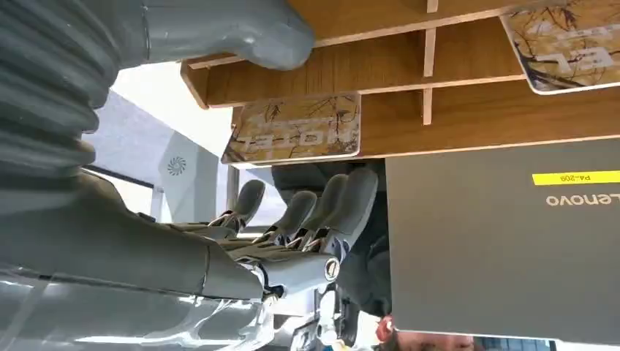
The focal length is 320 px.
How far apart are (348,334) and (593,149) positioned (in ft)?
5.67

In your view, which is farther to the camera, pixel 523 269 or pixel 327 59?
pixel 523 269

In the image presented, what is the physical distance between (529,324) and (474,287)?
0.05 metres

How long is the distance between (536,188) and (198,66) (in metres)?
0.33

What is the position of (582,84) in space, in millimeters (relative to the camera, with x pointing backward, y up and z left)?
(-85, 25, -74)

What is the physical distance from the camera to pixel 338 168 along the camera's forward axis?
0.56m

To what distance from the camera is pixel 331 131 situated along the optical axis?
126 mm

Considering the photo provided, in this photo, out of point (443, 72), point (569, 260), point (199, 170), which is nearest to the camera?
point (443, 72)

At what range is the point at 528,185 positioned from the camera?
31.8 centimetres

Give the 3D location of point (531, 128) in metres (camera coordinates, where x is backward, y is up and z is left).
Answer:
(-0.144, 0.023, -0.101)

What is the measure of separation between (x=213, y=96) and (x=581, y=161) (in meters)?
0.36

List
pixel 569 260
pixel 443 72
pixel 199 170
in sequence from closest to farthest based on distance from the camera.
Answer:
pixel 443 72
pixel 569 260
pixel 199 170

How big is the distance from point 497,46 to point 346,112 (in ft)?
0.21

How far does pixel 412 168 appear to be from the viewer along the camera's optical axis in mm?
348

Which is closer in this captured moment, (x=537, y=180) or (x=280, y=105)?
(x=280, y=105)

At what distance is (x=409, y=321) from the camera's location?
0.933 ft

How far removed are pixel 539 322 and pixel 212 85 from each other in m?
0.32

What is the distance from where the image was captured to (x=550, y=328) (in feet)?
0.86

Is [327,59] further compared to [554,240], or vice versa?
[554,240]

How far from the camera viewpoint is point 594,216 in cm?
29.4

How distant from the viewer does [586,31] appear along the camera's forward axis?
9.2cm

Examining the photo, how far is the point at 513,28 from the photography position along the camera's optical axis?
0.323 ft

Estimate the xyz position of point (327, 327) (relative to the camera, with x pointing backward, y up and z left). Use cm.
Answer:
(-178.2, -85.0, -9.8)
